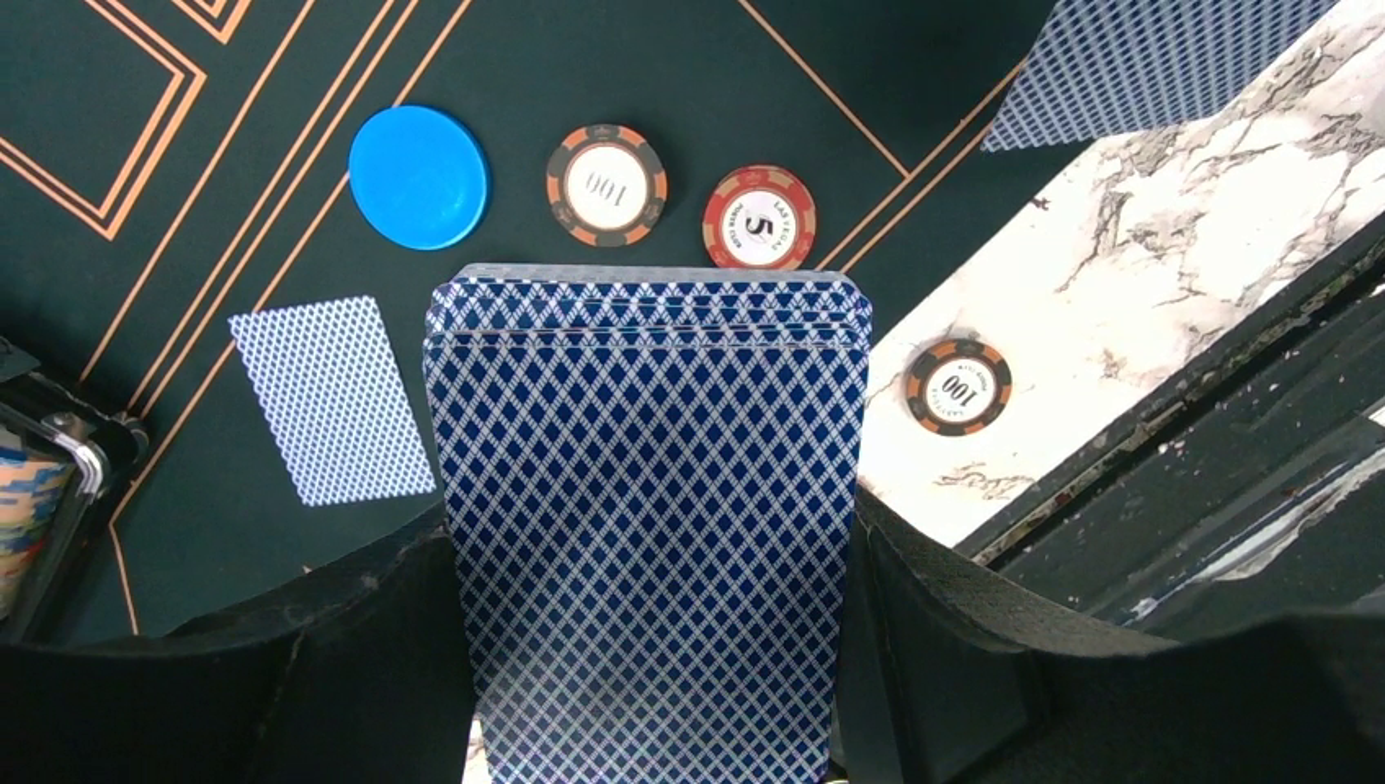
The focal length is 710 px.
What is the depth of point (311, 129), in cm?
25.2
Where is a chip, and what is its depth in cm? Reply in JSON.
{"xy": [608, 178], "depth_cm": 23.3}
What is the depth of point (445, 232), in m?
0.259
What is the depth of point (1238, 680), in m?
0.041
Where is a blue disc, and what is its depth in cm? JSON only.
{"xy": [420, 178], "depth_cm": 25.2}
